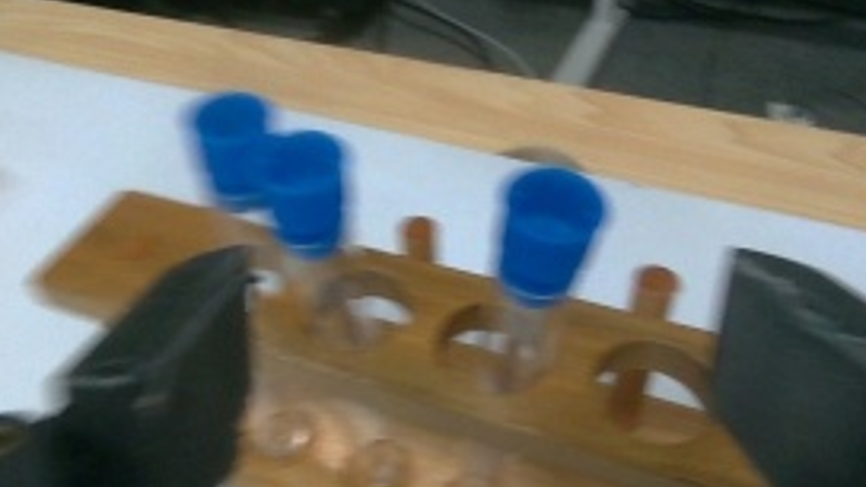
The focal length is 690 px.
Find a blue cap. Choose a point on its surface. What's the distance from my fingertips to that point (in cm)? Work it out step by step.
Where the fingertips would meet: pixel (467, 296), depth ≈ 11.2 cm
Blue cap: pixel (555, 205), depth ≈ 10.8 cm
Ahead = object depth − fingertip depth = 10.8 − 11.2 = -0.4 cm
Right of the fingertips ≈ 1.4 cm
Down from the fingertips ≈ -1.4 cm
Straight-line distance = √(ahead² + right² + down²) = √((-0.4)² + 1.4² + (-1.4)²) = 2.0 cm
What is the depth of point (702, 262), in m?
0.265
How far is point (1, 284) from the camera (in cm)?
27.8
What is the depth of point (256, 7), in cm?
150.0
